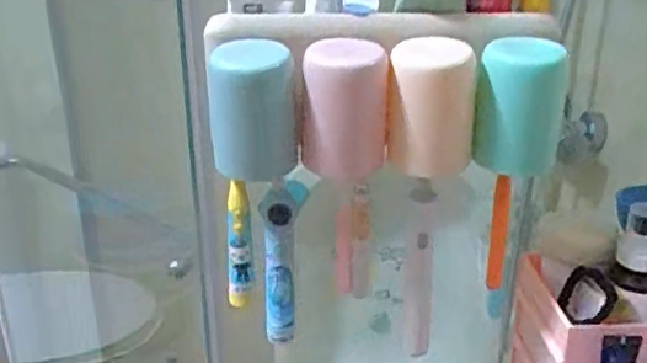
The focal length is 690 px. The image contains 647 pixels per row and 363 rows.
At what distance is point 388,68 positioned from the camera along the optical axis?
1.704ft

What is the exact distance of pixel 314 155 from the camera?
548mm

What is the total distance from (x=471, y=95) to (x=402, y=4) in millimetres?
90

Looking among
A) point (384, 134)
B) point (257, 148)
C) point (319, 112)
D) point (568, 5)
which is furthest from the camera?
point (568, 5)

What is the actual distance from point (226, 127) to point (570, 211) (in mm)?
590

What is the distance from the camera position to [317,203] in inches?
22.83

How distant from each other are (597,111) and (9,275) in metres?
1.636

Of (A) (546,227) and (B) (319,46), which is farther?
(A) (546,227)

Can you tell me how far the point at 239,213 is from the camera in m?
0.598

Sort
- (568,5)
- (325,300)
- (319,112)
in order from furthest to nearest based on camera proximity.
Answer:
(568,5) > (325,300) > (319,112)

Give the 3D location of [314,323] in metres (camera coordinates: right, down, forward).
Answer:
(-0.009, 0.132, 0.649)

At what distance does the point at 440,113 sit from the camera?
21.93 inches

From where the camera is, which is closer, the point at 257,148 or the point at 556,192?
the point at 257,148

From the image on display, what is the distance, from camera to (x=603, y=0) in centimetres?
102.1

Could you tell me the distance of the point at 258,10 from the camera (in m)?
0.551

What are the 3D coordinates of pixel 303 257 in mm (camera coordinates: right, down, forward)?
(-18, 68, 617)

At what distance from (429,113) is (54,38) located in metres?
0.652

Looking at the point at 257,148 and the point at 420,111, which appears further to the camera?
the point at 257,148

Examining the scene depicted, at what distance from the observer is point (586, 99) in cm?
110.4

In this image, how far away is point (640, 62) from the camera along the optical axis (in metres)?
0.916

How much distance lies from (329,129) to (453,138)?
11.2cm

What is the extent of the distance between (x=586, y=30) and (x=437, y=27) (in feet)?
2.051

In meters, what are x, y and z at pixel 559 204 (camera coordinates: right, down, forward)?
(0.364, 0.036, 1.078)
